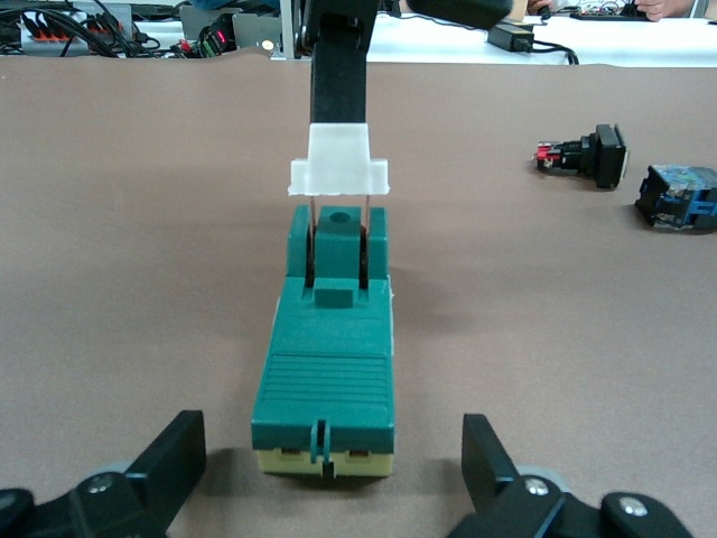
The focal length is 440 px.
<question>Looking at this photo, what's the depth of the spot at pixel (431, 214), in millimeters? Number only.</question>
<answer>288</answer>
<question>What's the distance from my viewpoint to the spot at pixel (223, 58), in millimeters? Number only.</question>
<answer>642</answer>
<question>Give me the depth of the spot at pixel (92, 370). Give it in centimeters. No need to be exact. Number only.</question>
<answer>18</answer>
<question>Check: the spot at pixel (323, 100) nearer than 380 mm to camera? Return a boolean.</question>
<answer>True</answer>
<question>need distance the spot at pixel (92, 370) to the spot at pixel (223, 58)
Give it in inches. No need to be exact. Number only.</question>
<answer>23</answer>
